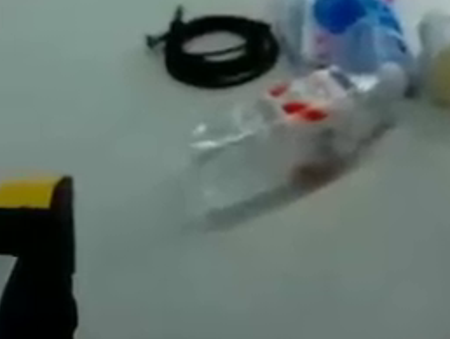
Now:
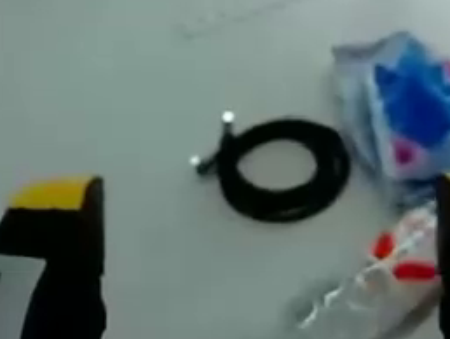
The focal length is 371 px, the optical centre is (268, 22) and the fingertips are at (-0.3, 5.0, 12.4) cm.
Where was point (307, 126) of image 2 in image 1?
[247, 22]
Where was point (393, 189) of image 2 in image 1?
[308, 69]
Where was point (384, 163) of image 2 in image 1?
[304, 47]
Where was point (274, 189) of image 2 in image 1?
[207, 60]
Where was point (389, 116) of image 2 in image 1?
[318, 17]
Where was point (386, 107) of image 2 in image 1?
[316, 11]
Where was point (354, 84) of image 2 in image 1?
out of view
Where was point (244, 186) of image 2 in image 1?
[183, 57]
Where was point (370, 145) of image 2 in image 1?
[296, 36]
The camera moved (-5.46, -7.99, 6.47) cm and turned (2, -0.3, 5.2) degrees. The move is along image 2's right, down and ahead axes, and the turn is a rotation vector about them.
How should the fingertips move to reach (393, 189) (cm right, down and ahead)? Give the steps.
In image 1: (308, 69)
Lens distortion: too large to triangulate
Estimated depth ≈ 25.2 cm
Right of the camera ≈ 9.6 cm
Down from the camera ≈ 12.7 cm
From the fingertips = (right, down, depth) - fingertips = (9.6, 12.7, 25.2) - (-0.3, 5.0, 12.4) = (9.9, 7.7, 12.8) cm
Between the fingers? no
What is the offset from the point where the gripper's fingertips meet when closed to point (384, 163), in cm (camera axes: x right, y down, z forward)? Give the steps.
In image 1: (304, 47)
Lens distortion: too large to triangulate
Estimated depth ≈ 26.9 cm
Right of the camera ≈ 9.2 cm
Down from the camera ≈ 11.1 cm
From the fingertips = (right, down, depth) - fingertips = (9.2, 11.1, 26.9) - (-0.3, 5.0, 12.4) = (9.5, 6.1, 14.5) cm
Between the fingers? no
